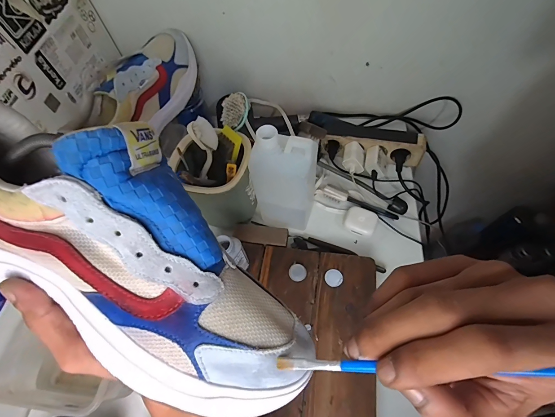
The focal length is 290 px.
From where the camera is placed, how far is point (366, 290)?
0.436 meters

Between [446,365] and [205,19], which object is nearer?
[446,365]

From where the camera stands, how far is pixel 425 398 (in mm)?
136

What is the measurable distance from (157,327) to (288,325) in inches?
3.29

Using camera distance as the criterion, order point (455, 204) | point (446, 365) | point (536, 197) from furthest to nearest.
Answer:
point (455, 204), point (536, 197), point (446, 365)

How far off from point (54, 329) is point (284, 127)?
519mm

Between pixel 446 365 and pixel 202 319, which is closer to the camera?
pixel 446 365

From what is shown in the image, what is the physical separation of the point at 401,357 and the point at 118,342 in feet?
0.521

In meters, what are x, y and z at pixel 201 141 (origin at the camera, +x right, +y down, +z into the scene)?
(-0.104, -0.092, 0.395)

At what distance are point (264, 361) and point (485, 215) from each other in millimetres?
1156

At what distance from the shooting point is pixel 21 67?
396mm

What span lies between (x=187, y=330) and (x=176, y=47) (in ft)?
1.671

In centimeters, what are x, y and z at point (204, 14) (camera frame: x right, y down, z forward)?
(-13.1, -34.6, 51.3)

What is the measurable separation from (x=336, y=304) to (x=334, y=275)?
44mm

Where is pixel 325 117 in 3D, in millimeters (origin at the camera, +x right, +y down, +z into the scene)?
(102, -193, 612)

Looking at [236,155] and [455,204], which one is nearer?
[236,155]

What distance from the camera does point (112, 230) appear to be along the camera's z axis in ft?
0.530

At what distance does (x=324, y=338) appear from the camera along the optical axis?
0.409m

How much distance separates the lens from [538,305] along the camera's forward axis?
131 millimetres

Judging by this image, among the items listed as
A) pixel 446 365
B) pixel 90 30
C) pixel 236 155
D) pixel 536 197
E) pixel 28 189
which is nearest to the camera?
pixel 446 365

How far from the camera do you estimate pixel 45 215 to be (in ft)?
0.551

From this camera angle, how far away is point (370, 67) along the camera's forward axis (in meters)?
0.569

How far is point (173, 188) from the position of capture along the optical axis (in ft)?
0.580
